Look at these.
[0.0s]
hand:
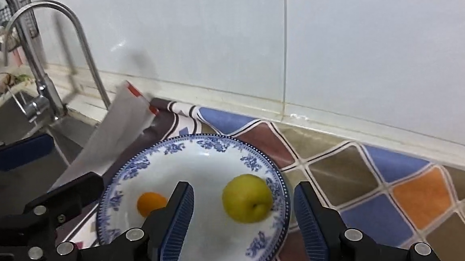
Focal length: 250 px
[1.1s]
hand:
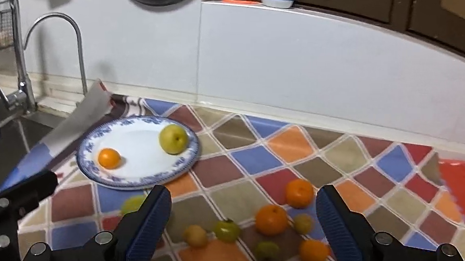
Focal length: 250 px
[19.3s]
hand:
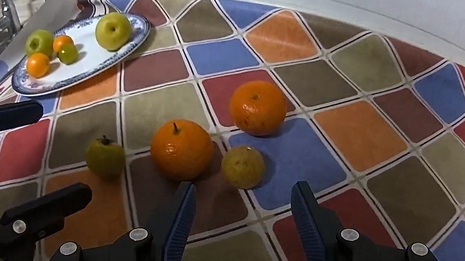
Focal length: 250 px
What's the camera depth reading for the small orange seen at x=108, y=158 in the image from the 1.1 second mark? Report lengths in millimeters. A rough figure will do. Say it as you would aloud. three hundred forty millimetres
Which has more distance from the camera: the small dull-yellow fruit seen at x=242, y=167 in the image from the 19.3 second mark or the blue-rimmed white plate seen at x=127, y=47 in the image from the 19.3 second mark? the blue-rimmed white plate
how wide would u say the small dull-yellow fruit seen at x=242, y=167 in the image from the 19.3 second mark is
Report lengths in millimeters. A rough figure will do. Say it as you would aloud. twenty-eight millimetres
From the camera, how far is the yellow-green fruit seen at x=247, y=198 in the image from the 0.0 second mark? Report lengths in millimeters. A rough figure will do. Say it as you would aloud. two hundred twenty-two millimetres
